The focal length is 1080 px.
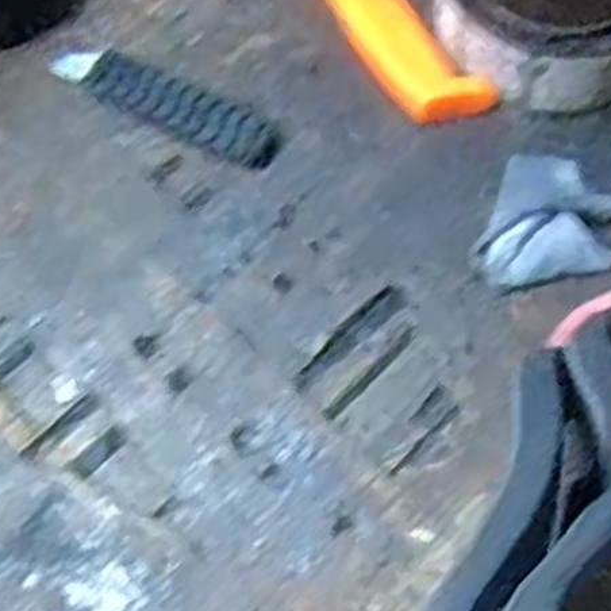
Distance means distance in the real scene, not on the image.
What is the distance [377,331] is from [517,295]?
62 millimetres

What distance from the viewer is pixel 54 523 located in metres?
0.431

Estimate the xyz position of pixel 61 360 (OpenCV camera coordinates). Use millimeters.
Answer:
(-102, 23, 458)

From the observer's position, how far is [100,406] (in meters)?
0.447

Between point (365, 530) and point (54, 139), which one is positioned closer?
point (365, 530)

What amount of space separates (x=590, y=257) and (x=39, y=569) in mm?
256

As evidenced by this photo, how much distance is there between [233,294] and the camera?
0.462 meters

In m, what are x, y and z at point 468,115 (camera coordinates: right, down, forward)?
(0.074, -0.085, 0.488)

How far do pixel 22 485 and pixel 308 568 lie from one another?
0.399 ft

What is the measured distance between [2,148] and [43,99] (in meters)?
0.030

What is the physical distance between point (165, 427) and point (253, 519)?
53 millimetres

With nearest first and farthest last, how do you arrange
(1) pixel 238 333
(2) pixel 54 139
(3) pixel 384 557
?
(3) pixel 384 557
(1) pixel 238 333
(2) pixel 54 139

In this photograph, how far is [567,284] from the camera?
452mm

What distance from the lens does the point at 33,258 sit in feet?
1.573

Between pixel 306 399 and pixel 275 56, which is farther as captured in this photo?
pixel 275 56

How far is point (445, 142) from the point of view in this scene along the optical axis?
48.6 cm

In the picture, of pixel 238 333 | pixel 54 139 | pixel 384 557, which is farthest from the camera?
pixel 54 139

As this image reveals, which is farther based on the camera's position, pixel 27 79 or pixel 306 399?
pixel 27 79

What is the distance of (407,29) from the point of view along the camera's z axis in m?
0.505

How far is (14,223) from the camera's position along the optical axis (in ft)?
1.599

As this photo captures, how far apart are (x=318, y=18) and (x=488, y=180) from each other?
120 mm

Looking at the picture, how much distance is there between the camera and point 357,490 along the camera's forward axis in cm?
42.2

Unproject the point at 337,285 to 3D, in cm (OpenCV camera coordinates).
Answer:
(1.4, -0.8, 46.3)
